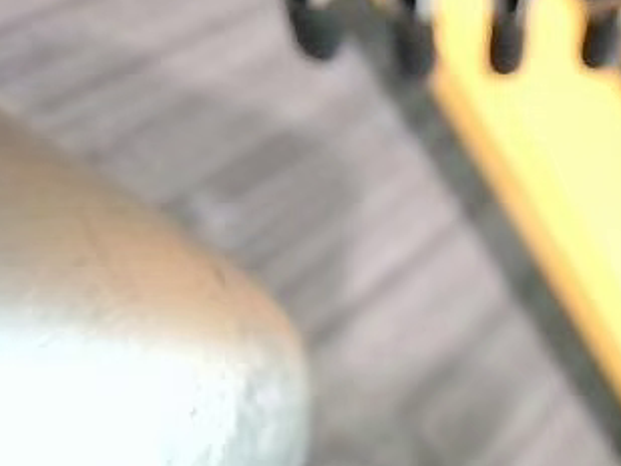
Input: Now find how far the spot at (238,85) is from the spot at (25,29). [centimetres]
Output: about 16.3 centimetres
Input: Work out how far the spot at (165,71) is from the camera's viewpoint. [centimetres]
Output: about 54.8 centimetres
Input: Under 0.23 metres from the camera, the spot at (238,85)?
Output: nope
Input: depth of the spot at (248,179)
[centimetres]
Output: about 56.2 centimetres
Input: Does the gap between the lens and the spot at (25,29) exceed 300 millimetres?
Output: yep
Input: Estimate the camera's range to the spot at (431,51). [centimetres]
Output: about 15.3 centimetres
